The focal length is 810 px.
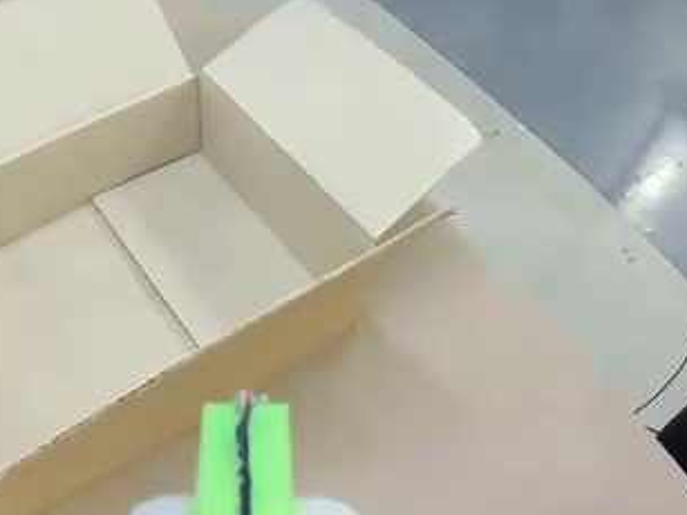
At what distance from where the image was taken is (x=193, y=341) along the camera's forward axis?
0.651m

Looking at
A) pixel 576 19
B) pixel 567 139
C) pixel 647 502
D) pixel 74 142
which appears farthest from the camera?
pixel 576 19

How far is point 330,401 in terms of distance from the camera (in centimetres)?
63.0

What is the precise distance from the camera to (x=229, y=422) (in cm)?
13.6

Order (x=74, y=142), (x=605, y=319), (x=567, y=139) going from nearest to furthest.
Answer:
(x=74, y=142) < (x=605, y=319) < (x=567, y=139)

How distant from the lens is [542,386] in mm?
658

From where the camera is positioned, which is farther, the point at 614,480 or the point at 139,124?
the point at 139,124

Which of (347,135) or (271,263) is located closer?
(347,135)

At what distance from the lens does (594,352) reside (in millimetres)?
1768

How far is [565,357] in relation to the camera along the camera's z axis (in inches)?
26.76

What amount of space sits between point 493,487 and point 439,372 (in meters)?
0.107

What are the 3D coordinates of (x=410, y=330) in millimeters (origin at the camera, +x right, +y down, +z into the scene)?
(58, 62, 681)

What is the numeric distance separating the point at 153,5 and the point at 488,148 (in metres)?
1.553

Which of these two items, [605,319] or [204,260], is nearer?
[204,260]

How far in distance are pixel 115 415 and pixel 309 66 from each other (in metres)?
0.341

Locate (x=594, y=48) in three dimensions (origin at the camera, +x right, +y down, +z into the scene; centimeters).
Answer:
(83.7, -66.7, 247.9)

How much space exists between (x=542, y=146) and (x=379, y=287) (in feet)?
5.177

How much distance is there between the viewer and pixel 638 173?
2150mm

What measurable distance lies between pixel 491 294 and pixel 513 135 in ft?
5.053

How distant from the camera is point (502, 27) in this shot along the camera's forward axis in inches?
97.84

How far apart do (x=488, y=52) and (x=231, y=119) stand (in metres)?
1.845

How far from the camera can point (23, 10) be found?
619 mm

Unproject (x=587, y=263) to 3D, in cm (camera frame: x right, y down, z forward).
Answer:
(60.6, 1.6, 192.4)
